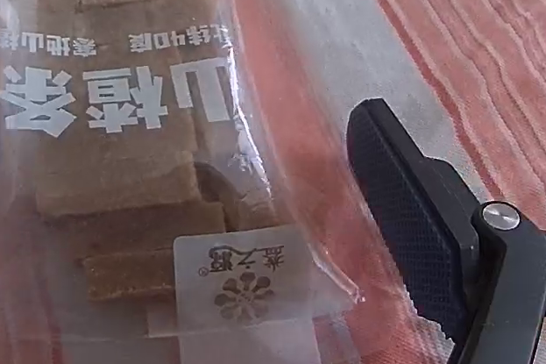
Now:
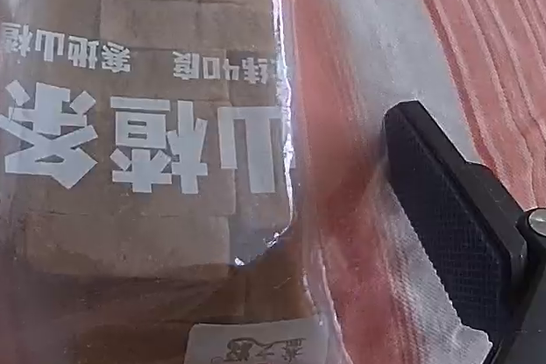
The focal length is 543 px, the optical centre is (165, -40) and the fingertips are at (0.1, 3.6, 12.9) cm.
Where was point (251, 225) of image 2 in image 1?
[214, 150]
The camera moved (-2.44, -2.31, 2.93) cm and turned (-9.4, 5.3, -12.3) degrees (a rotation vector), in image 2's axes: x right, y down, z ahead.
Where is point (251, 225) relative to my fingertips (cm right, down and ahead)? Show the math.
Match in image 1: (214, 150)
Lens distortion: too large to triangulate
Estimated depth ≈ 8.8 cm
Right of the camera ≈ 1.6 cm
Down from the camera ≈ 4.7 cm
Offset = (right, down, depth) - fingertips = (1.6, 4.7, 8.8) - (0.1, 3.6, 12.9) = (1.5, 1.1, -4.1) cm
Is that point where the fingertips would close? maybe
